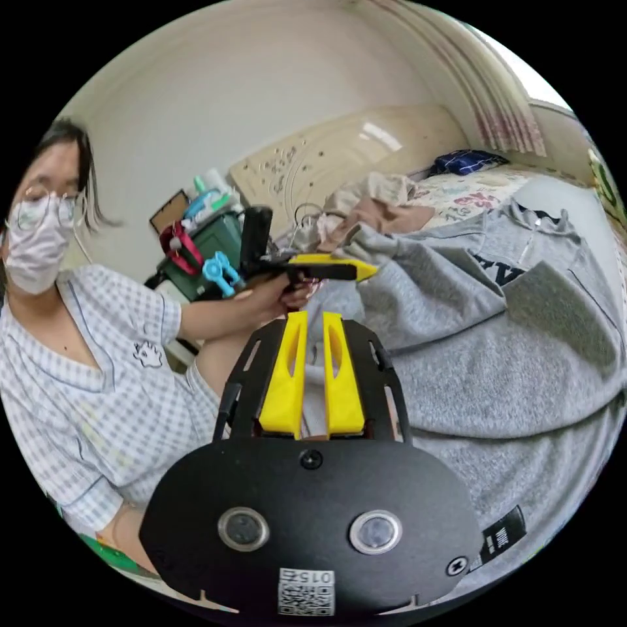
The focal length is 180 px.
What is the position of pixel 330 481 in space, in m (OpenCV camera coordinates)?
(0.005, 0.045, 0.039)

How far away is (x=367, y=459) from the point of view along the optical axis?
1.70 inches

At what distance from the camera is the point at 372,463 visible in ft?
0.138

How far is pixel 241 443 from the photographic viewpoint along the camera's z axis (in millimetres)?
48

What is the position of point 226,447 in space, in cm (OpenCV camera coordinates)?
(-2.7, 4.0, 4.6)

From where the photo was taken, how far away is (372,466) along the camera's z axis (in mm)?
41

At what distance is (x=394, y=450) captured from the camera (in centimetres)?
4.4

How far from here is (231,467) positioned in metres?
0.040

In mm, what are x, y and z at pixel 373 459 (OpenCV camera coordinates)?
(18, 41, 43)

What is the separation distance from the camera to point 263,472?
0.040m

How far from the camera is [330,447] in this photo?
4.7cm

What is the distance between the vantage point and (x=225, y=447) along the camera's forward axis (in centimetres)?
4.6

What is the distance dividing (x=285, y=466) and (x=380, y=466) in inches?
1.09
